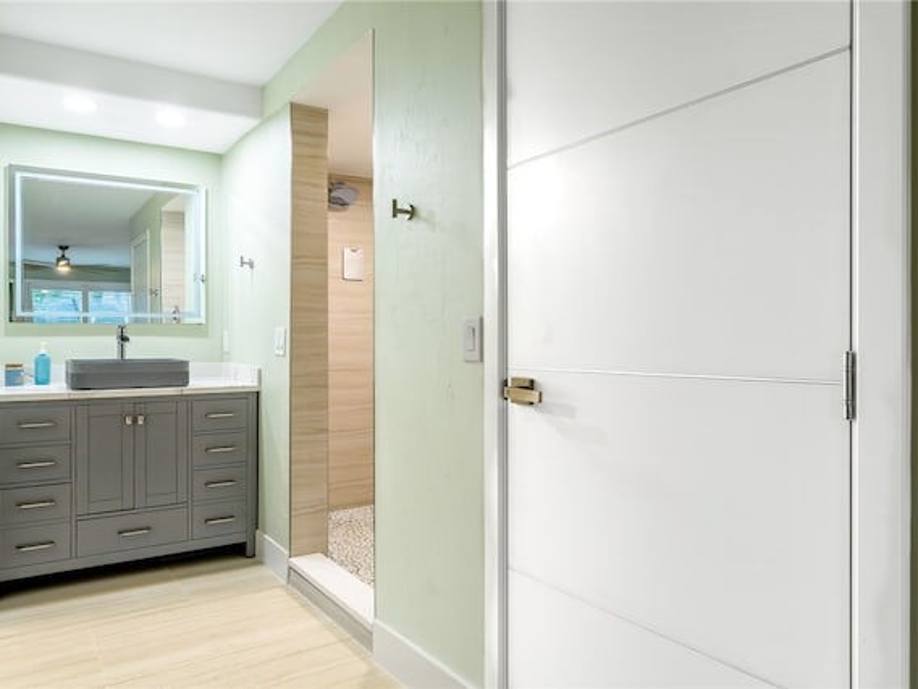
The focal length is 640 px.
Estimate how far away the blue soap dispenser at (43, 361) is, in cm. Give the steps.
Edge pixels: (42, 343), (42, 385)
Real size ≈ 21.5 cm
Size in pixels = 385 - 343 = 42 px
Distance from the camera = focal length · real size / size in pixels = 640 · 21.5 / 42 = 327.6 cm
